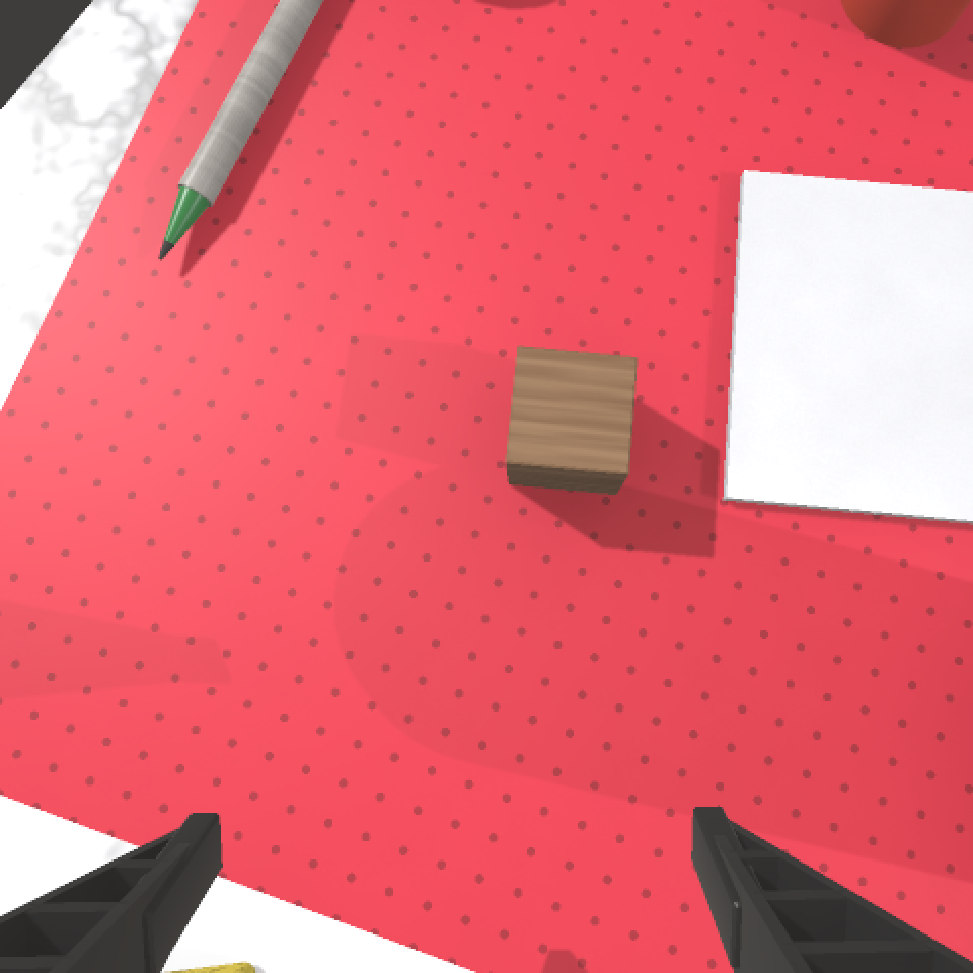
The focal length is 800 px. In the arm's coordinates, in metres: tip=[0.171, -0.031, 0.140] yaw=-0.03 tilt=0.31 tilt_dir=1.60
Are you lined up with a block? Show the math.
Block: pixel (570, 420)
Going straight down, the gripper lands at: (483, 768)
Gap right in the image: about 0.022 m
Gap up in the image: about 0.086 m
Image right, in the arm's axes = (cos(yaw), sin(yaw)) = (cos(-0.03), sin(-0.03)) = (1.000, -0.030)
Image up, in the arm's axes = (-sin(yaw), cos(yaw)) = (0.030, 1.000)
Move = gap right * image right + gap up * image up = 0.022 * (1.000, -0.030) + 0.086 * (0.030, 1.000) = (0.025, 0.085) m
New position = tip + move = (0.171, -0.031) + (0.025, 0.085) = (0.196, 0.054) m
Length of the move = sqrt(0.025^2 + 0.085^2) = 0.089 m
Lined up (within 0.02 m)? 0.089 >= 0.02, so no
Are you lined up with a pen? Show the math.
Pen: pixel (238, 116)
Going straight down, the gripper lands at: (483, 768)
Gap right in the image: about -0.071 m
Gap up in the image: about 0.181 m
Image right, in the arm's axes = (cos(yaw), sin(yaw)) = (cos(-0.03), sin(-0.03)) = (1.000, -0.030)
Image up, in the arm's axes = (-sin(yaw), cos(yaw)) = (0.030, 1.000)
Move = gap right * image right + gap up * image up = -0.071 * (1.000, -0.030) + 0.181 * (0.030, 1.000) = (-0.066, 0.183) m
New position = tip + move = (0.171, -0.031) + (-0.066, 0.183) = (0.105, 0.152) m
Length of the move = sqrt((-0.066)^2 + 0.183^2) = 0.195 m
Lined up (within 0.02 m)? 0.195 >= 0.02, so no
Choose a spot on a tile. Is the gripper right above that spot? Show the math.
Tile: pixel (907, 353)
Going straight down, the gripper lands at: (483, 768)
Gap right in the image: about 0.119 m
Gap up in the image: about 0.112 m
Image right, in the arm's axes = (cos(yaw), sin(yaw)) = (cos(-0.03), sin(-0.03)) = (1.000, -0.030)
Image up, in the arm's axes = (-sin(yaw), cos(yaw)) = (0.030, 1.000)
Move = gap right * image right + gap up * image up = 0.119 * (1.000, -0.030) + 0.112 * (0.030, 1.000) = (0.122, 0.108) m
New position = tip + move = (0.171, -0.031) + (0.122, 0.108) = (0.293, 0.077) m
Length of the move = sqrt(0.122^2 + 0.108^2) = 0.163 m
Lined up (within 0.02 m)? 0.163 >= 0.02, so no
